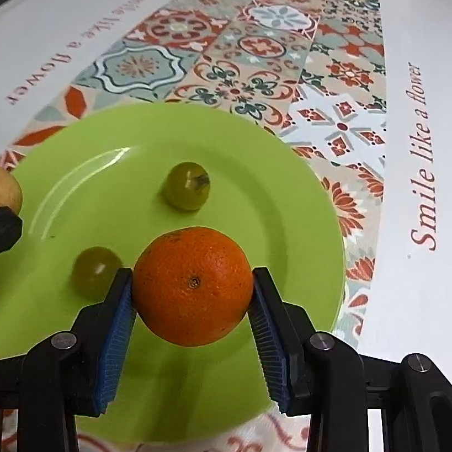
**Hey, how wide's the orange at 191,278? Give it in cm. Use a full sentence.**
The orange at 191,278 is approximately 3.9 centimeters in width.

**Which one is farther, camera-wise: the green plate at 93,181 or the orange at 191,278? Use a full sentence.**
Of the two, the green plate at 93,181 and the orange at 191,278, the farther is the green plate.

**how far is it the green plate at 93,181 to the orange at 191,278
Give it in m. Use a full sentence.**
The 3D distance between the green plate at 93,181 and the orange at 191,278 comes to 0.145 meters.

